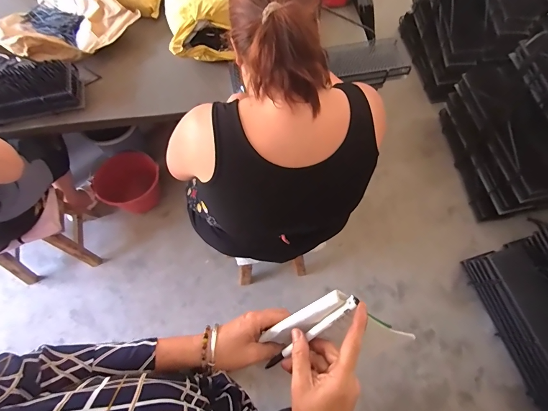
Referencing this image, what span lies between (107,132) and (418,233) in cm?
149.3

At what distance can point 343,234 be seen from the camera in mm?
1566

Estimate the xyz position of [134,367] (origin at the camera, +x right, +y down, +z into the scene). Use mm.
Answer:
(-159, 185, 367)

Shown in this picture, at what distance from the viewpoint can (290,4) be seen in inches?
20.08

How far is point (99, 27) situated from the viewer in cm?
124.9

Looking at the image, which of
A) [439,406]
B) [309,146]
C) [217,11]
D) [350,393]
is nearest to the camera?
[350,393]

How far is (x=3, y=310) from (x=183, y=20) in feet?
4.714

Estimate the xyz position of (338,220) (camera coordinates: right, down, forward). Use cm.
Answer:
(18.7, 4.3, 93.5)

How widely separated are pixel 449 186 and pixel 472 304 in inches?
23.33

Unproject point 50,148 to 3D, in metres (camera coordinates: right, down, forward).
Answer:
(-0.852, -0.216, 1.224)

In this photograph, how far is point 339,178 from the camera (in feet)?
2.602

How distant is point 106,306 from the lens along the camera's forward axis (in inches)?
56.03

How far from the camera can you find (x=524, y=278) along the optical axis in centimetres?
121.6

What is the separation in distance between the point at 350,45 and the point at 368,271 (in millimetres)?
962

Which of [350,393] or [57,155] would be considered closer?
[350,393]

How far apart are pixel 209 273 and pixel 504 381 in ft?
4.373

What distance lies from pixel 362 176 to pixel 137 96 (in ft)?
2.828

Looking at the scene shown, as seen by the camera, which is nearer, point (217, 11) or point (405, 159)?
point (217, 11)

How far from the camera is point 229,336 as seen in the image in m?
0.389

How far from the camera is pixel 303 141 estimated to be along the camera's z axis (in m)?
0.614

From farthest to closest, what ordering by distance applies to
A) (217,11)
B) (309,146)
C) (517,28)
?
(517,28), (217,11), (309,146)

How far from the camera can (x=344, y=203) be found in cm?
85.3

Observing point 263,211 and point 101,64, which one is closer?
point 263,211
